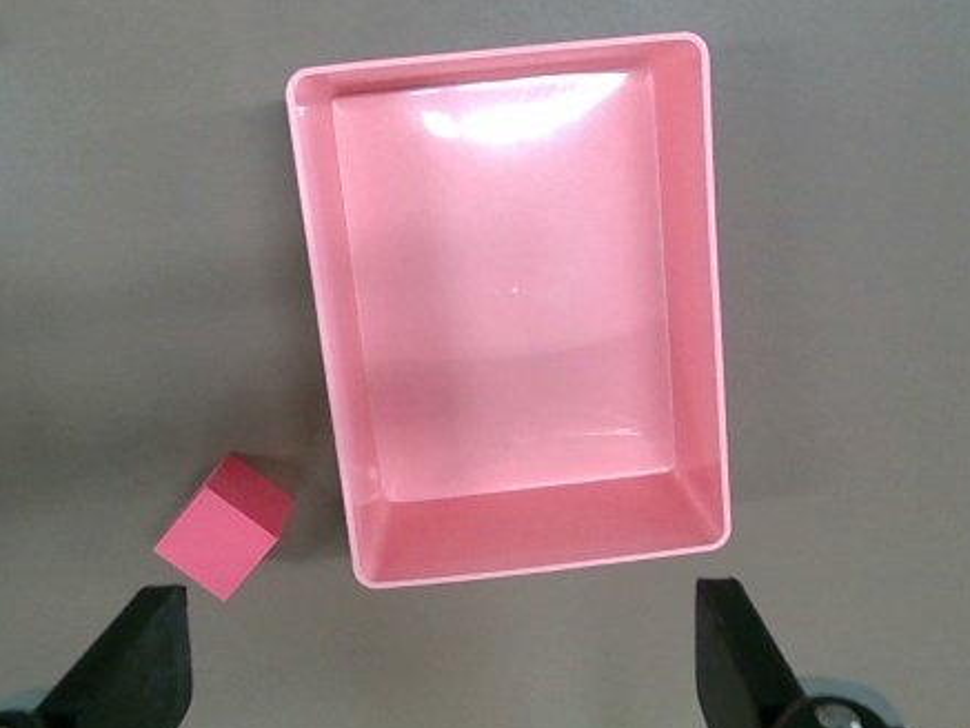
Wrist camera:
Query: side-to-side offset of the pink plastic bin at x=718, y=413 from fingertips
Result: Best guess: 6.0 in right.
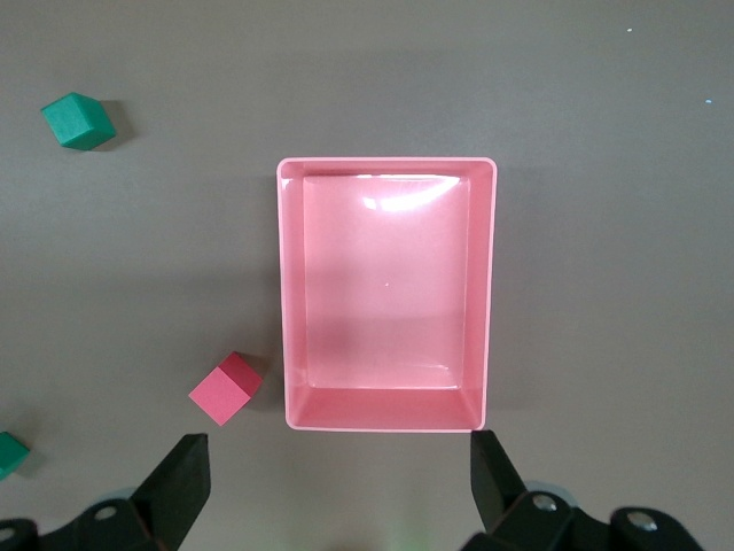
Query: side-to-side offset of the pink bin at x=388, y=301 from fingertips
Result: Best guess: 1.6 in right.
